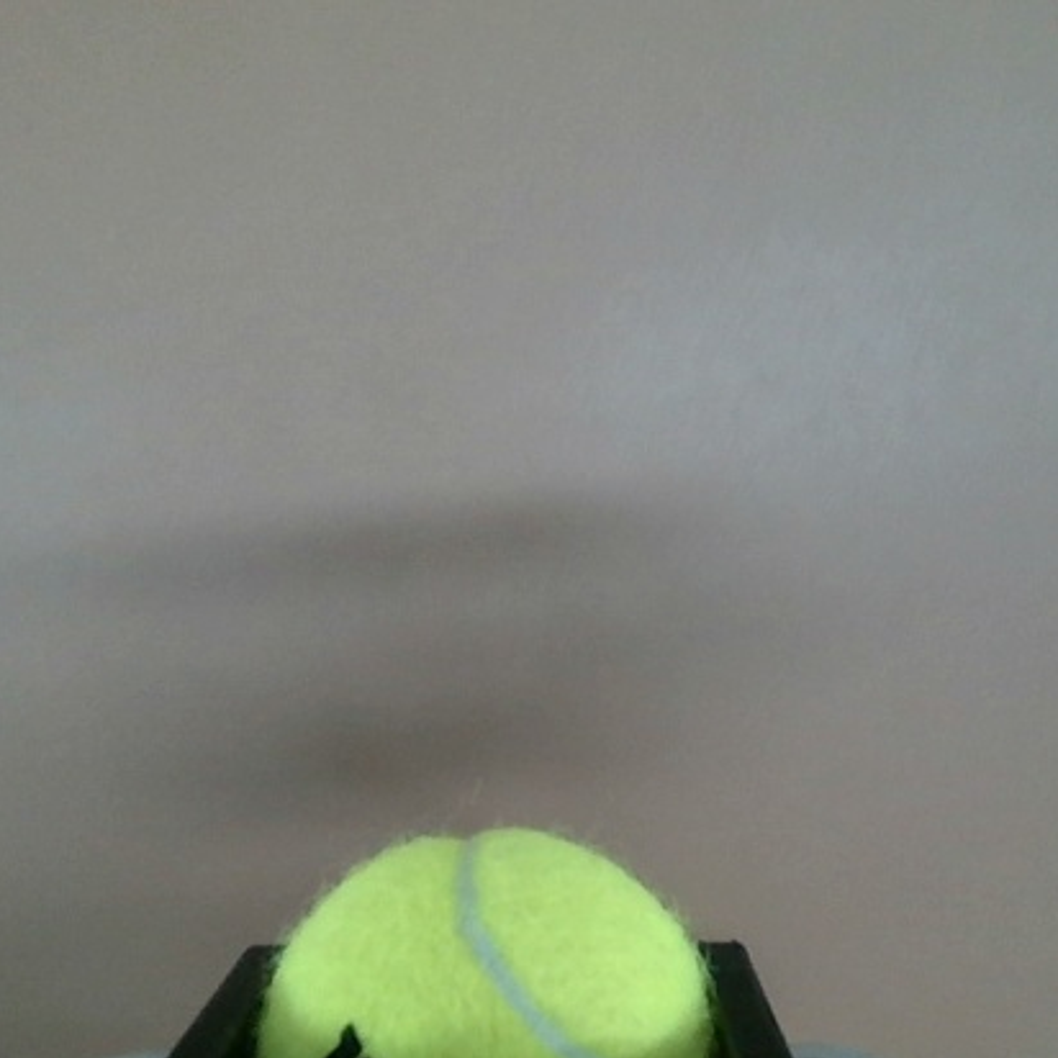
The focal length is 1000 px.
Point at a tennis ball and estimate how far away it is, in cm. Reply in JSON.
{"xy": [484, 1025], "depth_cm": 11.1}
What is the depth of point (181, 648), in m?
0.471
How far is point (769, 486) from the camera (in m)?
0.438
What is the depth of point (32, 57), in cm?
42.7
